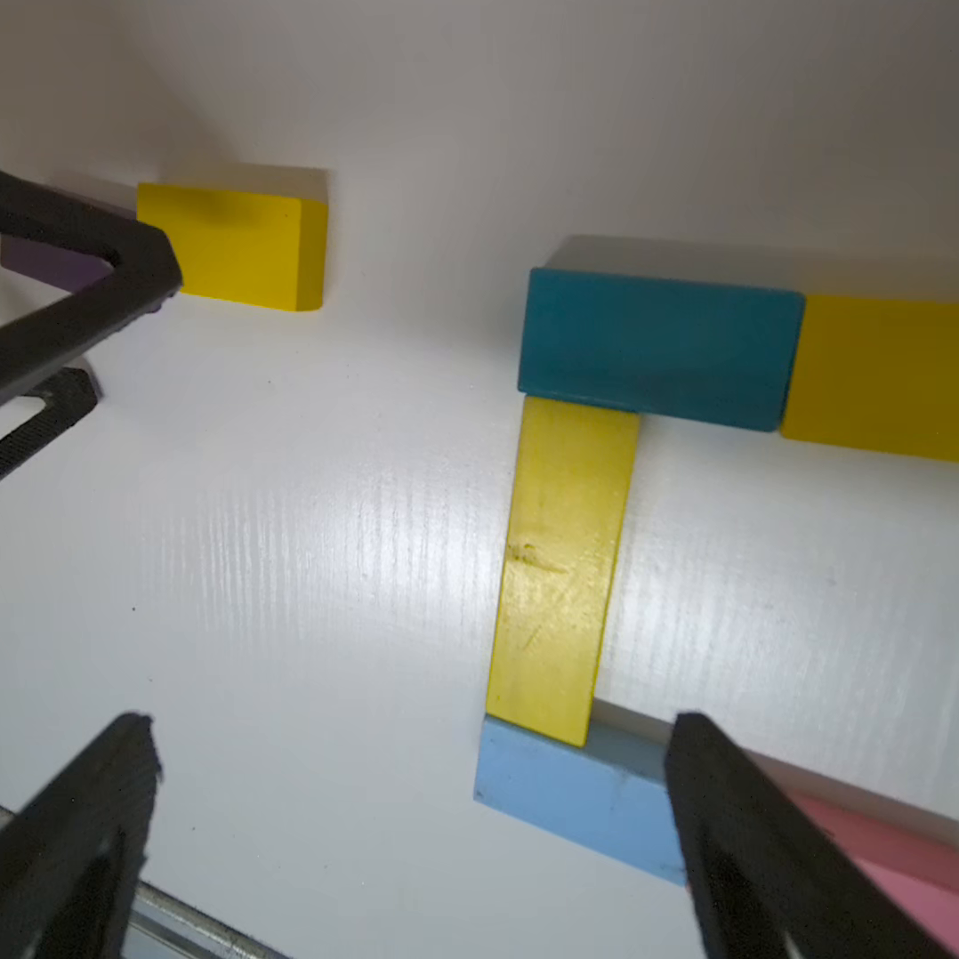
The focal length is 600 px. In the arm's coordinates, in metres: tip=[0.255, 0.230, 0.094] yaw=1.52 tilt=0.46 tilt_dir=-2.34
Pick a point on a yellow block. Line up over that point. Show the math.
Yellow block: at (576, 441)
Spot straight below the gripper: (502, 566)
Offset right in the image: about 0.017 m
Offset up in the image: about 0.035 m
Image right, in the arm's axes = (cos(yaw), sin(yaw)) = (cos(1.52), sin(1.52)) = (0.051, 0.999)
Image up, in the arm's axes = (-sin(yaw), cos(yaw)) = (-0.999, 0.051)
Move = offset right * image right + offset up * image up = 0.017 * (0.051, 0.999) + 0.035 * (-0.999, 0.051) = (-0.034, 0.019) m
Target = tip + move = (0.255, 0.230) + (-0.034, 0.019) = (0.221, 0.249) m
Distance to move = sqrt((-0.034)^2 + 0.019^2) = 0.039 m
Lined up already (within 0.02 m)? 0.039 >= 0.02, so no
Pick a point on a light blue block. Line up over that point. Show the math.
Light blue block: at (593, 793)
Spot straight below the gripper: (502, 566)
Offset right in the image: about 0.028 m
Offset up in the image: about -0.057 m
Image right, in the arm's axes = (cos(yaw), sin(yaw)) = (cos(1.52), sin(1.52)) = (0.051, 0.999)
Image up, in the arm's axes = (-sin(yaw), cos(yaw)) = (-0.999, 0.051)
Move = offset right * image right + offset up * image up = 0.028 * (0.051, 0.999) + (-0.057) * (-0.999, 0.051) = (0.058, 0.025) m
Target = tip + move = (0.255, 0.230) + (0.058, 0.025) = (0.313, 0.255) m
Distance to move = sqrt(0.058^2 + 0.025^2) = 0.063 m
Lined up already (within 0.02 m)? 0.063 >= 0.02, so no
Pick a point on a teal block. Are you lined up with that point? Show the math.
Teal block: at (682, 349)
Spot straight below the gripper: (502, 566)
Offset right in the image: about 0.041 m
Offset up in the image: about 0.058 m
Image right, in the arm's axes = (cos(yaw), sin(yaw)) = (cos(1.52), sin(1.52)) = (0.051, 0.999)
Image up, in the arm's axes = (-sin(yaw), cos(yaw)) = (-0.999, 0.051)
Move = offset right * image right + offset up * image up = 0.041 * (0.051, 0.999) + 0.058 * (-0.999, 0.051) = (-0.056, 0.044) m
Target = tip + move = (0.255, 0.230) + (-0.056, 0.044) = (0.199, 0.274) m
Distance to move = sqrt((-0.056)^2 + 0.044^2) = 0.071 m
Lined up (within 0.02 m)? 0.071 >= 0.02, so no
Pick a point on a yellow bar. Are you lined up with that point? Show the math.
Yellow bar: at (249, 241)
Spot straight below the gripper: (502, 566)
Offset right in the image: about -0.076 m
Offset up in the image: about 0.084 m
Image right, in the arm's axes = (cos(yaw), sin(yaw)) = (cos(1.52), sin(1.52)) = (0.051, 0.999)
Image up, in the arm's axes = (-sin(yaw), cos(yaw)) = (-0.999, 0.051)
Move = offset right * image right + offset up * image up = -0.076 * (0.051, 0.999) + 0.084 * (-0.999, 0.051) = (-0.088, -0.072) m
Target = tip + move = (0.255, 0.230) + (-0.088, -0.072) = (0.167, 0.158) m
Distance to move = sqrt((-0.088)^2 + (-0.072)^2) = 0.114 m
Lined up (within 0.02 m)? 0.114 >= 0.02, so no
